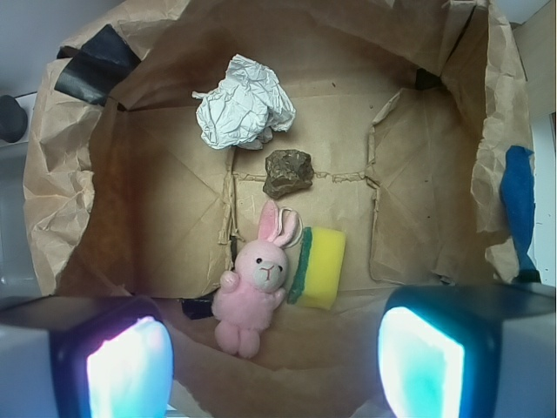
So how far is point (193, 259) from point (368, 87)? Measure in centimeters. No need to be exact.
approx 19cm
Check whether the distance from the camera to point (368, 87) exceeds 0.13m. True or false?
True.
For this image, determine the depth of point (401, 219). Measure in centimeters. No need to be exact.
Somewhere near 22cm.
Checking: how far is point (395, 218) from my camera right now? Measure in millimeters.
Close to 215mm.
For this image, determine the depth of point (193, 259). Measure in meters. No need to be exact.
Depth: 0.22m.
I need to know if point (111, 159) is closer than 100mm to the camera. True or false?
False.
